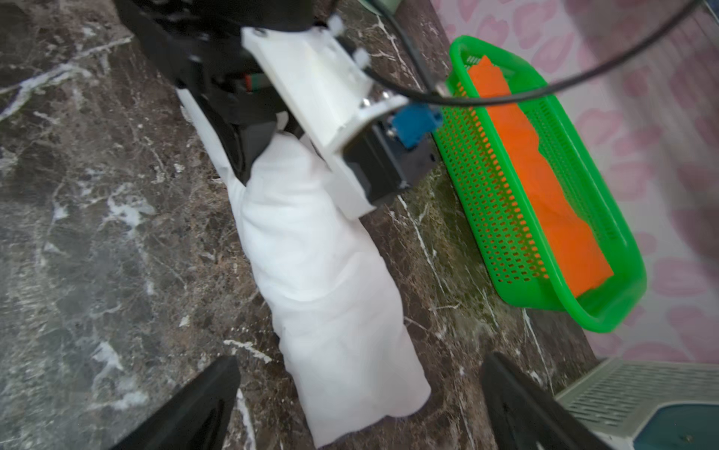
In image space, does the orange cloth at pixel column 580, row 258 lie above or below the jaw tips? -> above
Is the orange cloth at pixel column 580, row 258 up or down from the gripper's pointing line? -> down
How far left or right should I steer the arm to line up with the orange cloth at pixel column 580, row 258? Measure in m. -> right by 0.269 meters
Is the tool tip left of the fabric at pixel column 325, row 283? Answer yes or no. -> no
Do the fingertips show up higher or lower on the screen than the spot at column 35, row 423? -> higher
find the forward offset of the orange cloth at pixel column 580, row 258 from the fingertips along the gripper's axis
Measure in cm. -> 19.6 centimeters
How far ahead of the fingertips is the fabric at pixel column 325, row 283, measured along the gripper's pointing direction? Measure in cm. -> 7.0 centimeters
